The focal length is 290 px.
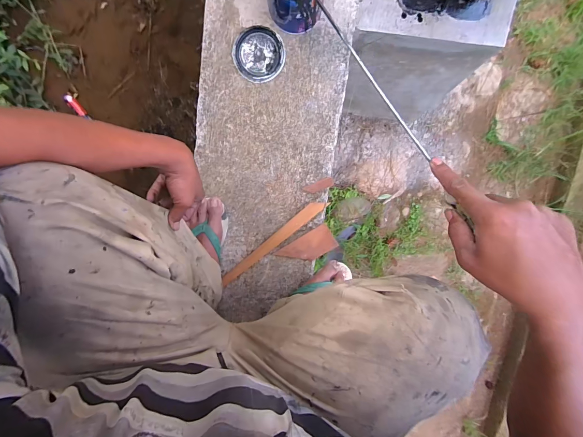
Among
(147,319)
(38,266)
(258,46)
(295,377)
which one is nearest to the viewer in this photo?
(38,266)

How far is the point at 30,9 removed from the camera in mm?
1088

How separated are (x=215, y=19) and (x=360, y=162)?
80.2 cm

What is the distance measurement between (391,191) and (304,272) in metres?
0.74

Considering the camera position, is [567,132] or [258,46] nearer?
[258,46]

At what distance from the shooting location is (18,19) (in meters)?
1.20

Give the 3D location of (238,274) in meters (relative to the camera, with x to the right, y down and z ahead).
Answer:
(-0.122, 0.129, 0.663)

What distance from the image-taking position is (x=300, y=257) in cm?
65.5

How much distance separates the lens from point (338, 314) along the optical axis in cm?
33.1

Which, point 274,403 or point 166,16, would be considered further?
point 166,16

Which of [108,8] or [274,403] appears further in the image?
[108,8]

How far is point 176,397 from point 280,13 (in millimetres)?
607

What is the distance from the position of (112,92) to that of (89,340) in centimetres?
133.5

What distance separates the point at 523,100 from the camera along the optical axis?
118.3 cm

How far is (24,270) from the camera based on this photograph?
0.725 feet

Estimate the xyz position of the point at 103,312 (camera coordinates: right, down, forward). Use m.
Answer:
(-0.180, 0.090, 0.278)

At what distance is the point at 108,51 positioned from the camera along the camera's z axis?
4.028 ft

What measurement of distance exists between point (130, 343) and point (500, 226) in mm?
393

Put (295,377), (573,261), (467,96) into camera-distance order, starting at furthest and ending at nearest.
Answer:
(467,96), (295,377), (573,261)

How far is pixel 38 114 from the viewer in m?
0.27

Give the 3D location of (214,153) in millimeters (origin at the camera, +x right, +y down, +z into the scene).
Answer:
(-164, -139, 618)

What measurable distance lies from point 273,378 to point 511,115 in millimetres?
1396

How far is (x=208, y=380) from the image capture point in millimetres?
267
